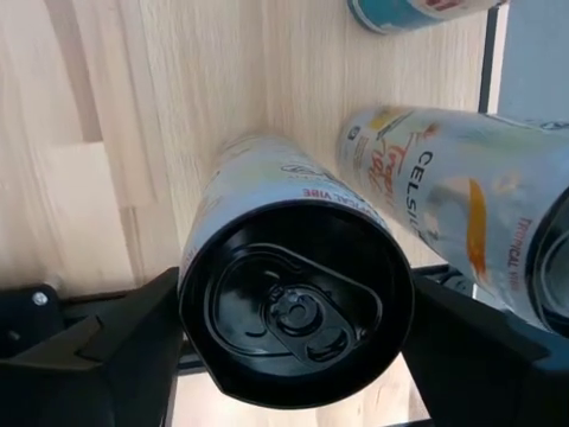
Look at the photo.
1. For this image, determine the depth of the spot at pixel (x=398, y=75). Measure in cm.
approx. 23.3cm
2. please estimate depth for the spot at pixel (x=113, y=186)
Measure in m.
approx. 0.267m
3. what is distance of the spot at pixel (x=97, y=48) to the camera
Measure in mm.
approx. 237mm
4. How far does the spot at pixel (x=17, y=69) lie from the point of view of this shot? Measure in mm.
approx. 232mm
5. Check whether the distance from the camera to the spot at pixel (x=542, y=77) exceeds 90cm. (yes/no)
yes
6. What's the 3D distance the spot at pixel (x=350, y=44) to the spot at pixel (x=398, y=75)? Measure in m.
approx. 0.035m
